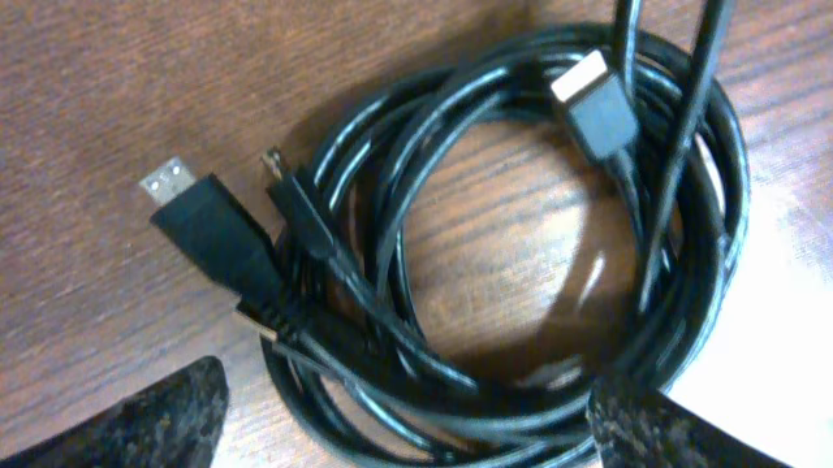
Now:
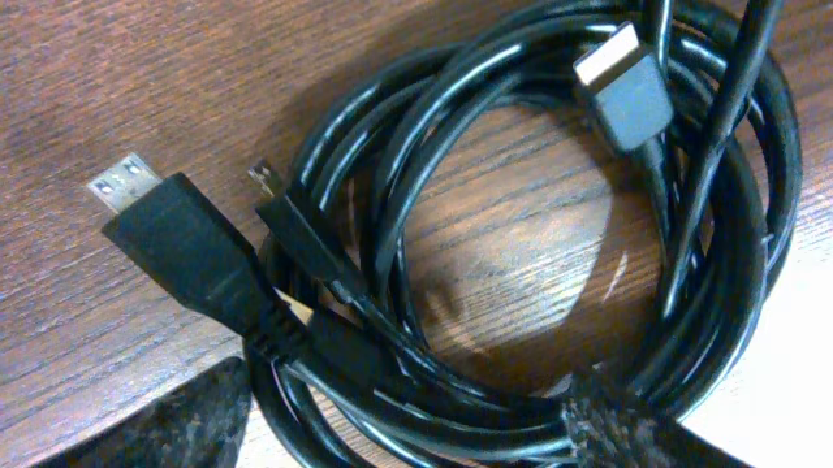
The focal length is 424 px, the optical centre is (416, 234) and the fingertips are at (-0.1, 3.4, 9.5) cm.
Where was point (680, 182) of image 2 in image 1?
[649, 188]
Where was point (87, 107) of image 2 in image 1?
[143, 127]
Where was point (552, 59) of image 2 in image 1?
[533, 80]
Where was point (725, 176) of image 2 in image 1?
[687, 183]
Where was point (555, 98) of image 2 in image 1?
[539, 113]
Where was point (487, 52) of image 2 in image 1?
[477, 74]
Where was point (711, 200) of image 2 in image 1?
[678, 205]
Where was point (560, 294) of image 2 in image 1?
[555, 288]
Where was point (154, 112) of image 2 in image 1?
[198, 131]
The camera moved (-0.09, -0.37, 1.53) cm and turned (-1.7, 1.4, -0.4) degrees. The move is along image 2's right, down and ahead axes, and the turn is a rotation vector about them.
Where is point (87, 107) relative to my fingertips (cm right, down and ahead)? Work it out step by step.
Same point in image 1: (143, 127)
Lens distortion: small
Corrected for the turn = (143, 127) rotated by (1.7, -1.4, 0.4) degrees = (127, 110)
Parallax in x = 127 - 87 = 40 px
Pixels from centre = 127 - 416 = -289 px
Depth = (focal length · move right - pixels from centre · move ahead) / parallax = (424 · (-0.09) - (-289) · 1.53) / 40 = (-38.16 - (-442.17)) / 40 = 404.01 / 40 = 10.1 cm
Right of the camera = (x - centre x) · depth / focal length = (87 - 416) · 10.1 / 424 = -7.8 cm
Down from the camera = (y - centre y) · depth / focal length = (107 - 234) · 10.1 / 424 = -3.0 cm
From the fingertips = (right, down, depth) - fingertips = (-7.8, -3.0, 10.1) - (-0.1, 3.4, 9.5) = (-7.7, -6.4, 0.6) cm
Is that point where the fingertips would close? no
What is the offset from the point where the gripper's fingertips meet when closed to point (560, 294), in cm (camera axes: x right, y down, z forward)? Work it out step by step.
Same point in image 1: (555, 288)
Lens distortion: small
Corrected for the turn = (555, 288) rotated by (1.7, -1.4, 0.4) degrees = (543, 276)
Parallax in y = 276 - 294 = -18 px
Pixels from centre = 276 - 234 = 42 px
Depth = (focal length · move down - pixels from centre · move ahead) / parallax = (424 · (-0.37) - 42 · 1.53) / (-18) = (-156.88 - 64.26) / (-18) = -221.14 / (-18) = 12.3 cm
Right of the camera = (x - centre x) · depth / focal length = (560 - 416) · 12.3 / 424 = 4.2 cm
Down from the camera = (y - centre y) · depth / focal length = (294 - 234) · 12.3 / 424 = 1.7 cm
From the fingertips = (right, down, depth) - fingertips = (4.2, 1.7, 12.3) - (-0.1, 3.4, 9.5) = (4.3, -1.7, 2.8) cm
Is that point where the fingertips would close? no
